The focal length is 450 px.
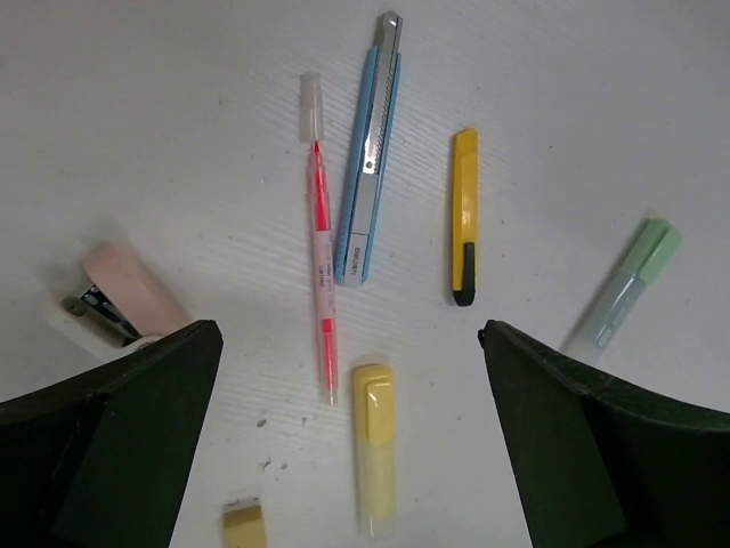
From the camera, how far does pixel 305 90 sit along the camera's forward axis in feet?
0.732

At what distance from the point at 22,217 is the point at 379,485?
24.1 cm

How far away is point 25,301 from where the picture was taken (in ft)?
0.676

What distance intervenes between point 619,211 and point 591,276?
0.156 ft

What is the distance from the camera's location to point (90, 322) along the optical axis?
19.7cm

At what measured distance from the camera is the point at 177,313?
0.220 meters

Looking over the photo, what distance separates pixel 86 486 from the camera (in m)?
0.081

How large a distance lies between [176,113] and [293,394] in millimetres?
159

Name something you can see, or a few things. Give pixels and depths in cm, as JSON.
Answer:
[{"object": "utility knife", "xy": [371, 172], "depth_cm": 23.5}, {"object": "pale yellow marker", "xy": [374, 445], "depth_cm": 26.8}, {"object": "tan eraser", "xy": [245, 528], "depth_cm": 25.4}, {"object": "pink-red pen", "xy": [324, 262], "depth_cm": 23.8}]

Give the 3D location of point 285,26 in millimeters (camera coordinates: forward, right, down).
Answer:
(215, -40, -123)

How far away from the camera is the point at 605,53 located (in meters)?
0.271

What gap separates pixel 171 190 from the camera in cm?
21.5

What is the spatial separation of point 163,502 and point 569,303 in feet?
0.899

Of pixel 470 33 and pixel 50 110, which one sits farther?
pixel 470 33

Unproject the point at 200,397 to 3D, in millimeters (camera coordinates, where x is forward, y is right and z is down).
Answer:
(134, -51, 35)

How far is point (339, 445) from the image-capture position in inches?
10.78

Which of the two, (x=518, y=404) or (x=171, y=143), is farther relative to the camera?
(x=171, y=143)

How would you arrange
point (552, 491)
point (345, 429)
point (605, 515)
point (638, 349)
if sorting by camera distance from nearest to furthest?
point (605, 515) < point (552, 491) < point (345, 429) < point (638, 349)
